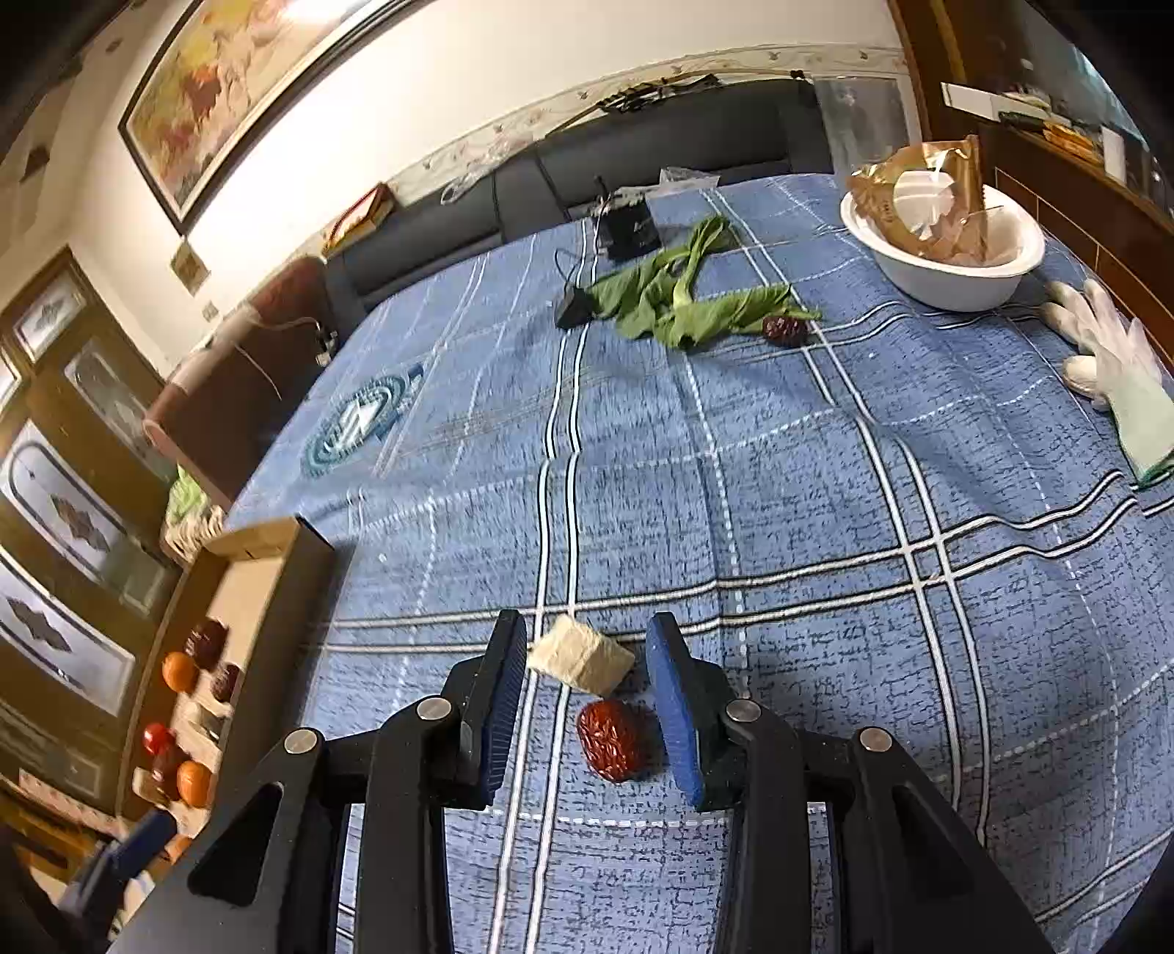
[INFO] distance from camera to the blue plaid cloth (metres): 0.168
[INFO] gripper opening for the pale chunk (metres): 0.021
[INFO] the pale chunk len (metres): 0.032
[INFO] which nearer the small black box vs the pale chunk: pale chunk
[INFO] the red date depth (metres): 0.132
